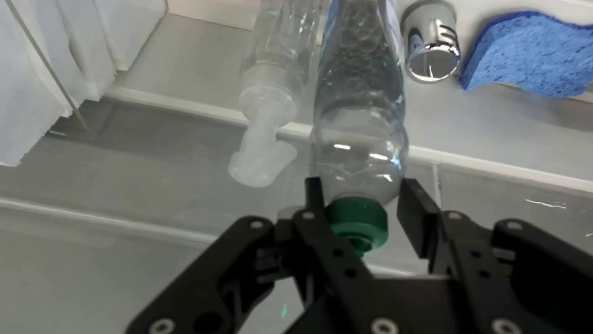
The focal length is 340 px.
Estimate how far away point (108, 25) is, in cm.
23.4
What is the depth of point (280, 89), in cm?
20.5
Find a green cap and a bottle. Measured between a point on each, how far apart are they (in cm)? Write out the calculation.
Green cap: pixel (355, 214), depth ≈ 15.0 cm
Bottle: pixel (274, 65), depth ≈ 21.1 cm
Offset in the image plane ≈ 9.3 cm
Depth offset = 21.1 - 15.0 = 6.1 cm
Distance = √(offset in the image plane² + depth offset²) = √(9.3² + 6.1²) = 11.1 cm
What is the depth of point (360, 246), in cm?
15.2
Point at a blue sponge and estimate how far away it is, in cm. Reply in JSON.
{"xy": [532, 54], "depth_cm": 29.1}
